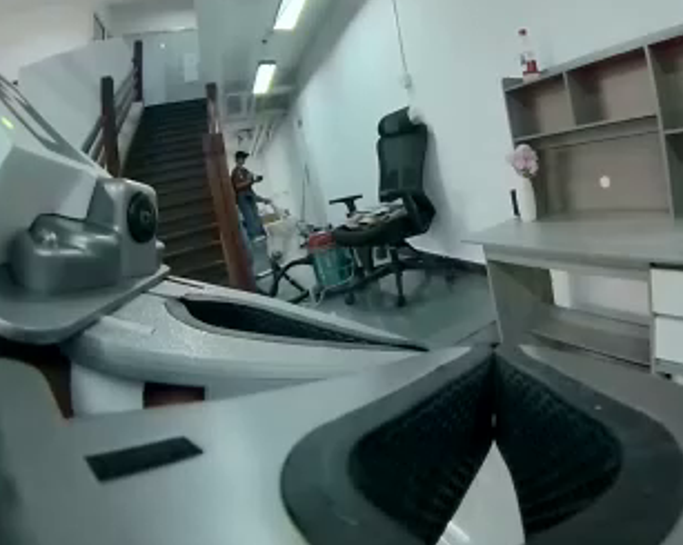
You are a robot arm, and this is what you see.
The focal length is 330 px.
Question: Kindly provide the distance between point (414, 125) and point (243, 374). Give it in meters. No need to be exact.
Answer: 2.19 meters.

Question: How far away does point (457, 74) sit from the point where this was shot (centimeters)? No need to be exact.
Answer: 151 centimeters.

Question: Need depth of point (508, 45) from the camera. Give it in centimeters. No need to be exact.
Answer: 112 centimeters.

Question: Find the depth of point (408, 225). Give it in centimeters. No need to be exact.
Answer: 199 centimeters.

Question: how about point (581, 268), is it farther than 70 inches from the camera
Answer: No.

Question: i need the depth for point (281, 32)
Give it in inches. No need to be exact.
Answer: 135 inches.

